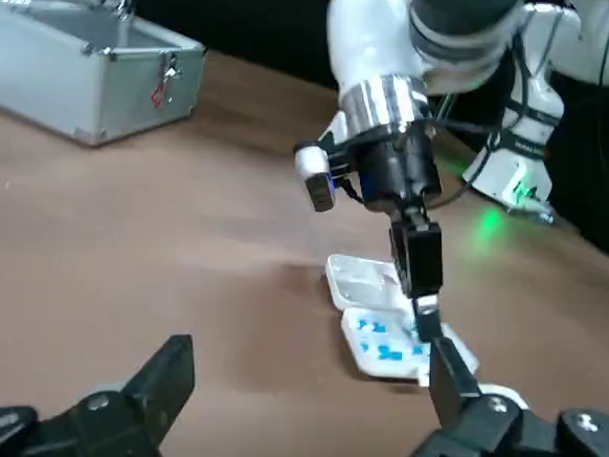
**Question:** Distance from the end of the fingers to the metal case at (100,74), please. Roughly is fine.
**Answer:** About 0.44 m.

